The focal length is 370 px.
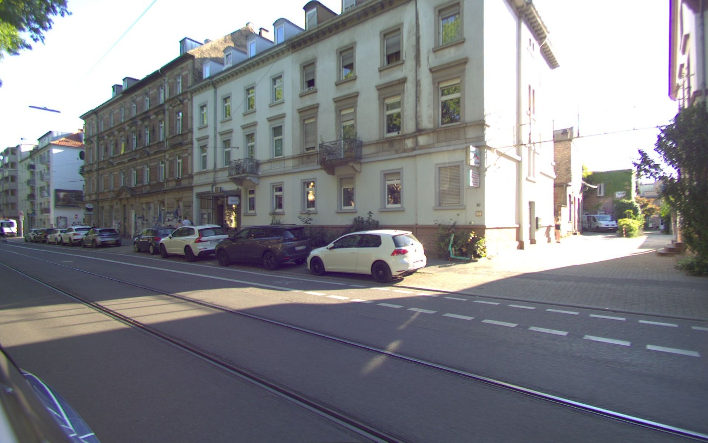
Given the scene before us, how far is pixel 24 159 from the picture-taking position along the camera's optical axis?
7536 centimetres

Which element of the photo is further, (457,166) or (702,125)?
(457,166)

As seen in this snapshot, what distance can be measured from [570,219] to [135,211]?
42182mm

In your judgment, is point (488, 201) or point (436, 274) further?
point (488, 201)

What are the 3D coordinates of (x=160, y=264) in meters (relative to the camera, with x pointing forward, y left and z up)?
(15.56, 7.97, -1.82)

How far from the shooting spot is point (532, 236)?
20.7 metres

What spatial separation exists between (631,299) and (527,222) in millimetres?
12263

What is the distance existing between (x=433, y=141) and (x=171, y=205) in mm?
24929

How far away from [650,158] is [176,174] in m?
32.1

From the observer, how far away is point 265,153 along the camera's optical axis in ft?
79.4

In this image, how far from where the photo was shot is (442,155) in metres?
16.1

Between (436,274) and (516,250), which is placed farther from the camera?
(516,250)

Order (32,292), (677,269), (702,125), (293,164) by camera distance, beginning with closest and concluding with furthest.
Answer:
1. (32,292)
2. (702,125)
3. (677,269)
4. (293,164)

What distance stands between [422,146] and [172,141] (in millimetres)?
24510

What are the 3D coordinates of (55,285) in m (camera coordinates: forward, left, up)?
(9.46, 7.53, -1.62)

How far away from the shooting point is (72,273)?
1190 centimetres

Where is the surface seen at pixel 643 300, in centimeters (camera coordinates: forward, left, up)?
(744, -596, -158)

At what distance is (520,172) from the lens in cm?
1874

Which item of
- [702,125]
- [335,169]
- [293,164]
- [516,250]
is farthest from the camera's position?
[293,164]

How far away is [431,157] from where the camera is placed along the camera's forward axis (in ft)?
54.0

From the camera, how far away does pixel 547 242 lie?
915 inches

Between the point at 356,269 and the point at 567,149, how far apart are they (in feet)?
102

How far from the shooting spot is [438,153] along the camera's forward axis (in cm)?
1622
